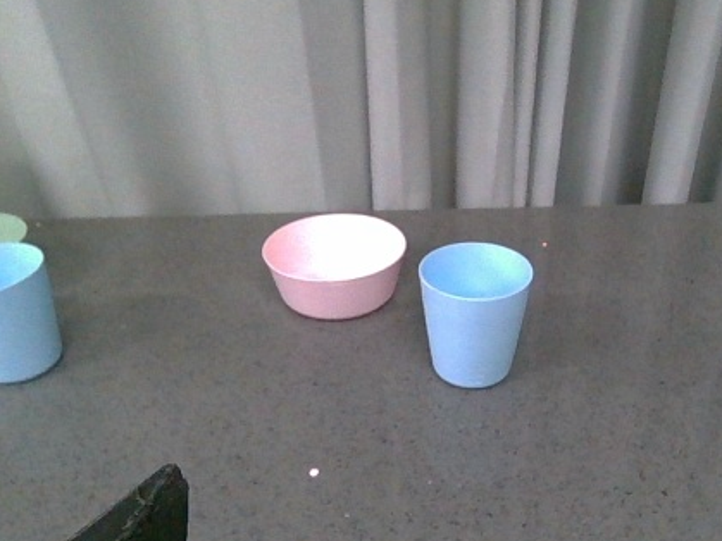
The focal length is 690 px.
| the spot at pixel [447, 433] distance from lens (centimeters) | 44.0 |
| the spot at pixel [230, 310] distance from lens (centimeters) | 58.5 |
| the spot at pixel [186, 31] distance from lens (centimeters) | 69.1 |
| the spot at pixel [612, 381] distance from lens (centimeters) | 47.7 |
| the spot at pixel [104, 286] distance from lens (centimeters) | 63.4 |
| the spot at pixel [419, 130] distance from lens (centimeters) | 71.4 |
